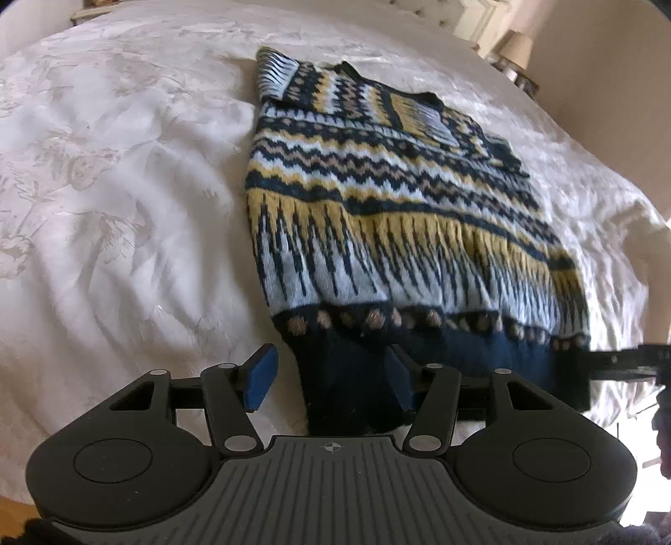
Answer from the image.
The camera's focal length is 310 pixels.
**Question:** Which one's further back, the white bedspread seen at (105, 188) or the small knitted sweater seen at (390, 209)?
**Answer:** small knitted sweater

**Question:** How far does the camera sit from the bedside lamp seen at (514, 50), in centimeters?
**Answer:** 132

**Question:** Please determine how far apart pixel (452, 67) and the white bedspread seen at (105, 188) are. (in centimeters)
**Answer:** 113

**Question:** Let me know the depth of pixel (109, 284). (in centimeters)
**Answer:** 15

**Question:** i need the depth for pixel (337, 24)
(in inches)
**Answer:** 29

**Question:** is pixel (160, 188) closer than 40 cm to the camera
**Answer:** yes

